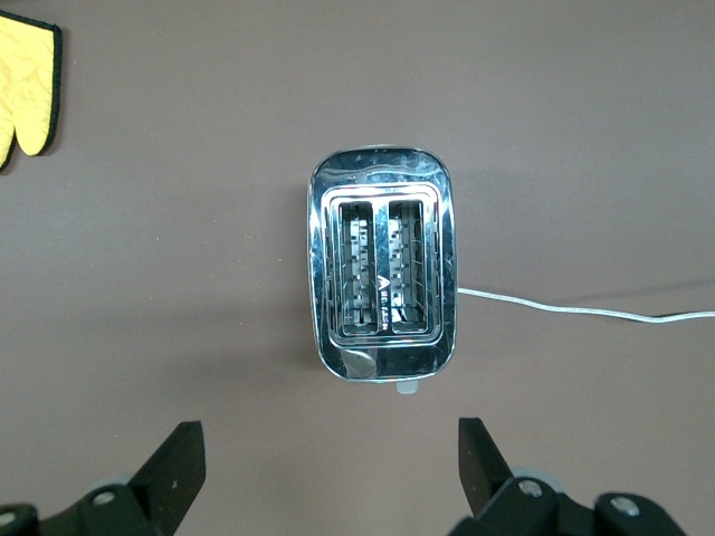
Is the toaster more than 30 centimeters from where the picture was taken? Yes.
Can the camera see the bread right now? No.
Report the depth value at the spot at pixel column 165, row 17. Approx. 60.4 centimeters.
